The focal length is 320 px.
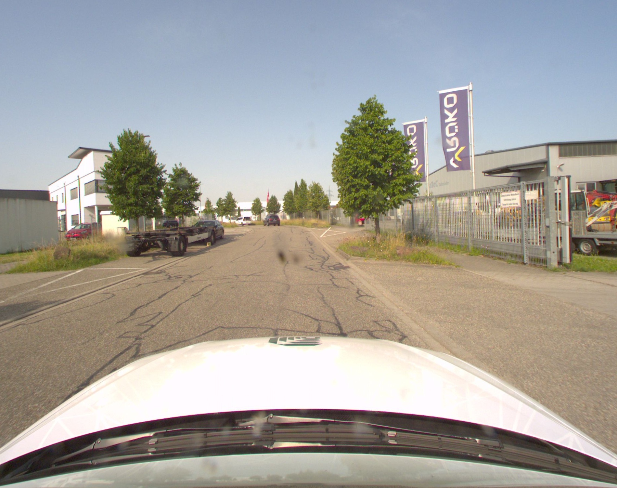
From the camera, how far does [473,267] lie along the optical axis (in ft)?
27.6

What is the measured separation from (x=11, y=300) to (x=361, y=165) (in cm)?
1007

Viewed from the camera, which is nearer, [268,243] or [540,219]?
[540,219]

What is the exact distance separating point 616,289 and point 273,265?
25.7 ft

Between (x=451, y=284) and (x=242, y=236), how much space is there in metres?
22.0

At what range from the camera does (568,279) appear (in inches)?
259

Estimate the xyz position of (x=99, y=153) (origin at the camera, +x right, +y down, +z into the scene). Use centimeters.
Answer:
(-2562, -1080, 3623)

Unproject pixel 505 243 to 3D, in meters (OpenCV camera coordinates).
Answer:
(5.56, -0.05, 9.35)

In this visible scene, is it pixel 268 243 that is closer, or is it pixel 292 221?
pixel 268 243

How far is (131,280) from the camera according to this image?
895cm

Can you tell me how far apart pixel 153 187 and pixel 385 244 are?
12092 mm

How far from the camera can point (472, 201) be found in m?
11.2

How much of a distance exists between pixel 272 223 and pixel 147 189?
31.5 metres

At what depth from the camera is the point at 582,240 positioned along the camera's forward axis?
32.5 ft

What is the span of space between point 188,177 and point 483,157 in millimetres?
40464

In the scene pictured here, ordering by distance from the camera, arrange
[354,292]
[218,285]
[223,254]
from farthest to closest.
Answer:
[223,254], [218,285], [354,292]

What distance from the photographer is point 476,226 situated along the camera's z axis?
11.0m

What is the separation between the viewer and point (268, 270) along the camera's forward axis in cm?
938

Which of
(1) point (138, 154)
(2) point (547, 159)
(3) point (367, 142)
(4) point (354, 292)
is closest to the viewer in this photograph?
(4) point (354, 292)

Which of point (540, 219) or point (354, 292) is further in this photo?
point (540, 219)

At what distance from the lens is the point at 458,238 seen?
39.1ft

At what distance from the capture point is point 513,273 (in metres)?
7.41

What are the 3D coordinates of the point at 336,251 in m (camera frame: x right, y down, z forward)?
(1.16, 0.29, 13.70)
